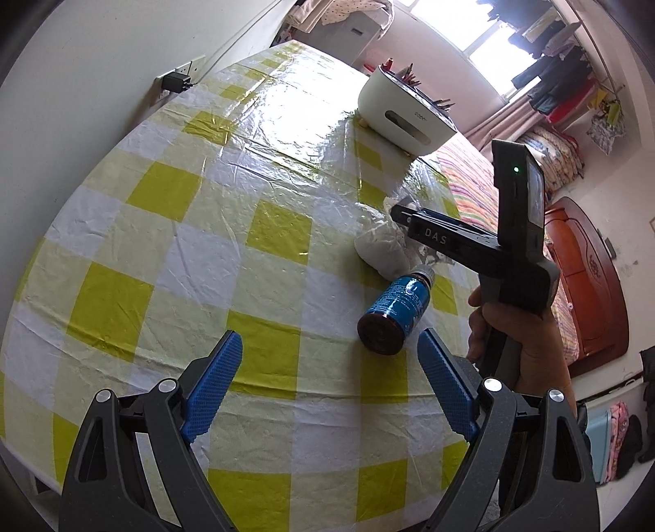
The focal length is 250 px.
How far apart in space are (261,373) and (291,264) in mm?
95

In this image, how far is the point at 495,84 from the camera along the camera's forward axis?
1775mm

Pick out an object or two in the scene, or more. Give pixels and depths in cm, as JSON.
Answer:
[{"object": "blue-labelled bottle", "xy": [396, 312], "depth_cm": 19.1}, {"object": "checked desk", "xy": [172, 229], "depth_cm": 16.8}, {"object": "crumpled white tissue", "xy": [380, 250], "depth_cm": 24.3}]

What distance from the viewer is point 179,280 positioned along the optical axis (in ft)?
0.513

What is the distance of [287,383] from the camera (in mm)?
164

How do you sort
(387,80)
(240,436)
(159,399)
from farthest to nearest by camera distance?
(387,80), (240,436), (159,399)

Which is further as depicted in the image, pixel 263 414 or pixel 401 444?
pixel 401 444

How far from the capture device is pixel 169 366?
0.419 ft

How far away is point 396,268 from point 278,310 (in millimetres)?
129

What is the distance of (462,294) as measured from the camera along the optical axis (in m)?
0.346

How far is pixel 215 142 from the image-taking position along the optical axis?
0.230 meters

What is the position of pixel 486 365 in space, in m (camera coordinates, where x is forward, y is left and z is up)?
(0.177, -0.138, -0.085)

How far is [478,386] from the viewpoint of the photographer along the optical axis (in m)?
0.070

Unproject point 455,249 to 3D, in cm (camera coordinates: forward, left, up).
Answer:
(16.4, -9.0, 1.4)

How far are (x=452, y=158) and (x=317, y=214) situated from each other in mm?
716

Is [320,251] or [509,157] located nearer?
[509,157]

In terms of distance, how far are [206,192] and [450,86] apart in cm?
293.8

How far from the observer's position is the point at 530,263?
127 millimetres
